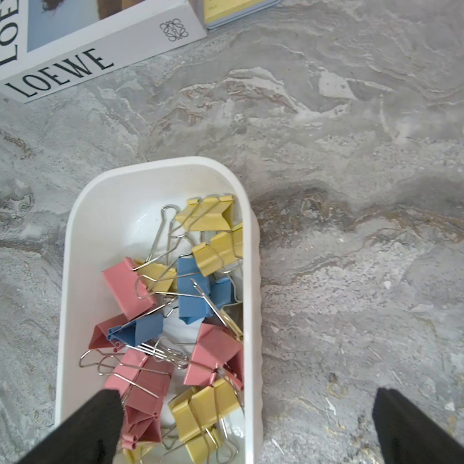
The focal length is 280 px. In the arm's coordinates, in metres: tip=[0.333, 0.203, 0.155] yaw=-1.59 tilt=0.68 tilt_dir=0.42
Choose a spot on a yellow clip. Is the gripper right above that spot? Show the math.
Yellow clip: pixel (209, 216)
Where the gripper would land: (307, 336)
Error right in the image ≈ -0.077 m
Error up in the image ≈ 0.094 m
Image right, in the arm's axes = (cos(yaw), sin(yaw)) = (cos(-1.59), sin(-1.59)) = (-0.019, -1.000)
Image up, in the arm's axes = (-sin(yaw), cos(yaw)) = (1.000, -0.019)
Move = error right × image right + error up × image up = -0.077 × (-0.019, -1.000) + 0.094 × (1.000, -0.019) = (0.095, 0.075) m
Goal = tip + move = (0.333, 0.203) + (0.095, 0.075) = (0.428, 0.278) m
Length of the move = √(0.095² + 0.075²) = 0.121 m
Lined up (within 0.02 m)? 0.121 ≥ 0.02, so no
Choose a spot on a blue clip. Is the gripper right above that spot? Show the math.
Blue clip: pixel (192, 306)
Where the gripper would land: (307, 336)
Error right in the image ≈ -0.088 m
Error up in the image ≈ 0.023 m
Image right, in the arm's axes = (cos(yaw), sin(yaw)) = (cos(-1.59), sin(-1.59)) = (-0.019, -1.000)
Image up, in the arm's axes = (-sin(yaw), cos(yaw)) = (1.000, -0.019)
Move = error right × image right + error up × image up = -0.088 × (-0.019, -1.000) + 0.023 × (1.000, -0.019) = (0.025, 0.088) m
Goal = tip + move = (0.333, 0.203) + (0.025, 0.088) = (0.358, 0.291) m
Length of the move = √(0.025² + 0.088²) = 0.091 m
Lined up (within 0.02 m)? 0.091 ≥ 0.02, so no
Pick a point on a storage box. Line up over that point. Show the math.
Storage box: pixel (57, 42)
Where the gripper would land: (307, 336)
Error right in the image ≈ -0.256 m
Error up in the image ≈ 0.282 m
Image right, in the arm's axes = (cos(yaw), sin(yaw)) = (cos(-1.59), sin(-1.59)) = (-0.019, -1.000)
Image up, in the arm's axes = (-sin(yaw), cos(yaw)) = (1.000, -0.019)
Move = error right × image right + error up × image up = -0.256 × (-0.019, -1.000) + 0.282 × (1.000, -0.019) = (0.287, 0.251) m
Goal = tip + move = (0.333, 0.203) + (0.287, 0.251) = (0.620, 0.454) m
Length of the move = √(0.287² + 0.251²) = 0.381 m
Already lined up (within 0.02 m)? 0.381 ≥ 0.02, so no
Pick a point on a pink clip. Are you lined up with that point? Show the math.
Pink clip: pixel (126, 285)
Where the gripper would land: (307, 336)
Error right in the image ≈ -0.157 m
Error up in the image ≈ 0.038 m
Image right, in the arm's axes = (cos(yaw), sin(yaw)) = (cos(-1.59), sin(-1.59)) = (-0.019, -1.000)
Image up, in the arm's axes = (-sin(yaw), cos(yaw)) = (1.000, -0.019)
Move = error right × image right + error up × image up = -0.157 × (-0.019, -1.000) + 0.038 × (1.000, -0.019) = (0.041, 0.156) m
Goal = tip + move = (0.333, 0.203) + (0.041, 0.156) = (0.374, 0.359) m
Length of the move = √(0.041² + 0.156²) = 0.161 m
Lined up (within 0.02 m)? 0.161 ≥ 0.02, so no
